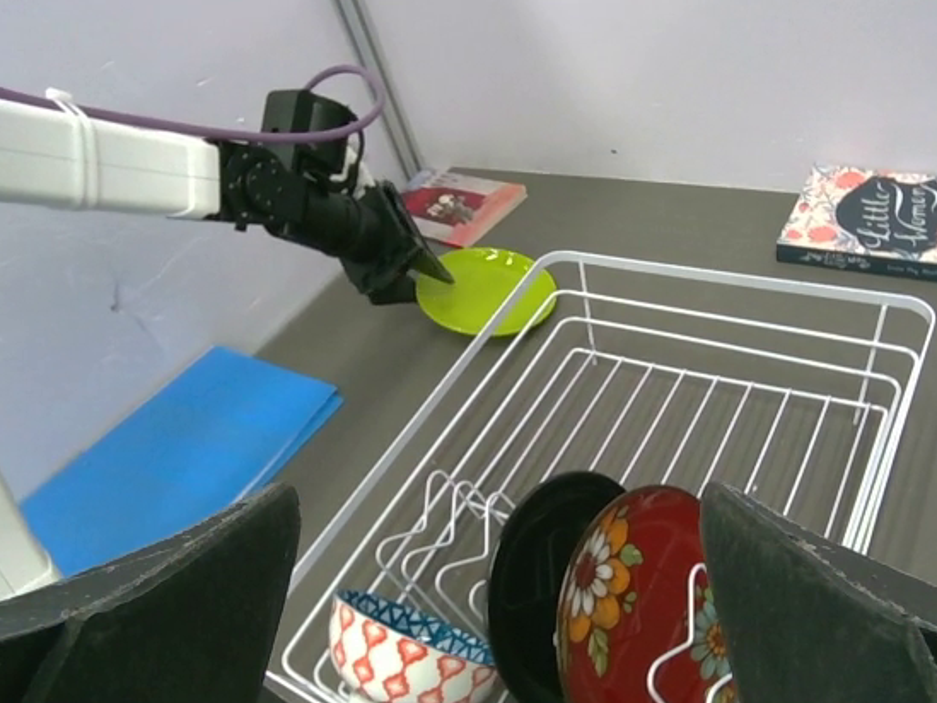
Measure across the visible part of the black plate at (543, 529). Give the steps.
Real size ≈ 13.2 cm
Opposite edges: (516, 699), (571, 474)
Size in the image = √((571 - 516)² + (699 - 474)²) = 232 px
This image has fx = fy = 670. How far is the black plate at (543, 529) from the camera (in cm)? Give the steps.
Distance = focal length · real size / size in the image = 670 · 13.2 / 232 = 38.1 cm
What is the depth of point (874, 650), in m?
0.078
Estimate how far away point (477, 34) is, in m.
0.823
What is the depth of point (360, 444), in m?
0.652
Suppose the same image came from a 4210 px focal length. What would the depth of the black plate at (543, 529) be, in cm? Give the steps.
Distance = focal length · real size / size in the image = 4210 · 13.2 / 232 = 239.5 cm
